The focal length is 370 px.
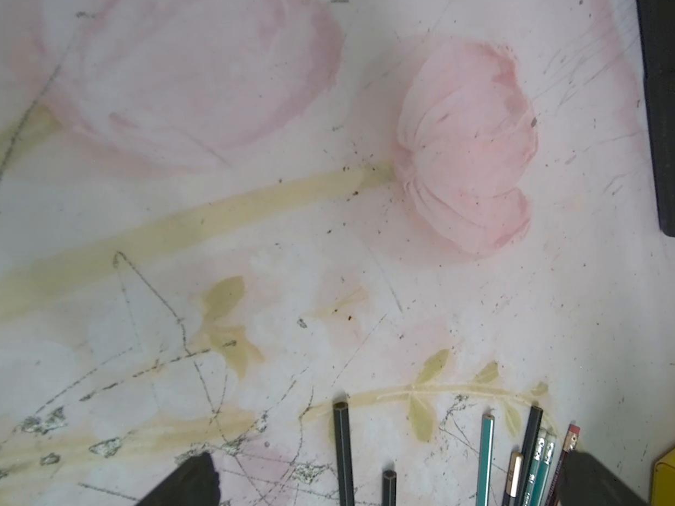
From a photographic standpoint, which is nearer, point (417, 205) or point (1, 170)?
point (1, 170)

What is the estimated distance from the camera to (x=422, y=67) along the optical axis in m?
0.180

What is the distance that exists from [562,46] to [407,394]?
22.4 centimetres

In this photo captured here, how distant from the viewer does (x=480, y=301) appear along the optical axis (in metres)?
0.207

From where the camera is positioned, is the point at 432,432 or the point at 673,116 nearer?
the point at 432,432

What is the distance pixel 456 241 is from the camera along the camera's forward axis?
0.196 meters

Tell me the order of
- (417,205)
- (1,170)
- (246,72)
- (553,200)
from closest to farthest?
(1,170) < (246,72) < (417,205) < (553,200)

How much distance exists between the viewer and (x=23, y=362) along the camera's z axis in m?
0.129

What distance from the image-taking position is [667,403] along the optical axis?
32.5 cm

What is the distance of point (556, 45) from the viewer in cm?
21.8

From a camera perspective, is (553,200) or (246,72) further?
(553,200)

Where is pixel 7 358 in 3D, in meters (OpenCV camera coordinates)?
(-0.099, 0.031, 0.127)

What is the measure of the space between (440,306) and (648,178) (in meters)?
0.237

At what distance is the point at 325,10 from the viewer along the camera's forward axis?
6.29 inches

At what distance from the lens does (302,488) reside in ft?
0.552

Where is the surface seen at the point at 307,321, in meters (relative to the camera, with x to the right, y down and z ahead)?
(-0.012, 0.028, 0.165)

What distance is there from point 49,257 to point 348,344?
11.2 cm

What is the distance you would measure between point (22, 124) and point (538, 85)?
0.242 metres

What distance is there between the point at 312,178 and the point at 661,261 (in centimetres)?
33.7

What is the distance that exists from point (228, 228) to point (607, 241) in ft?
0.892

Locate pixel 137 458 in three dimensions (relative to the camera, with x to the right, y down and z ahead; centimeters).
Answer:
(-7.1, 7.0, 14.2)

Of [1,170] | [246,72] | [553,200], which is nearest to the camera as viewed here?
[1,170]

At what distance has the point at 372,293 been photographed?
0.177 meters
